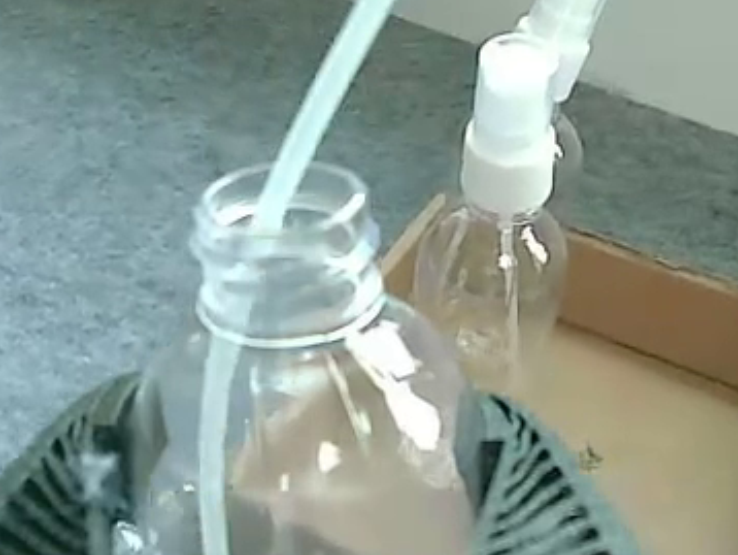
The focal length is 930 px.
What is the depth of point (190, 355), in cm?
10.9
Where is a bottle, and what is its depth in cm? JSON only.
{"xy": [345, 490], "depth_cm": 10.5}
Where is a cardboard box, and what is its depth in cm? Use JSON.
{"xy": [720, 407], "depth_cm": 32.1}
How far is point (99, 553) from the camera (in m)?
0.098
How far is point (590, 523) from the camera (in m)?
0.097
